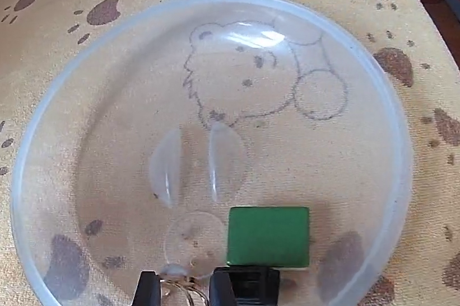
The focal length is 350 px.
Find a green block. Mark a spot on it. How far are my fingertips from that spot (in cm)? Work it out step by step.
Where the fingertips would meet: at (189, 287), depth ≈ 12.9 cm
Green block: at (264, 236), depth ≈ 15.6 cm
Forward = object depth − fingertip depth = 15.6 − 12.9 = 2.7 cm
Right of the fingertips ≈ 3.4 cm
Down from the fingertips ≈ -1.6 cm
Distance = √(forward² + right² + down²) = √(2.7² + 3.4² + (-1.6)²) = 4.6 cm
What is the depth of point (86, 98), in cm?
23.6
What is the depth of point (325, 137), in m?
0.183
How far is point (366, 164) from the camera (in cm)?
17.0
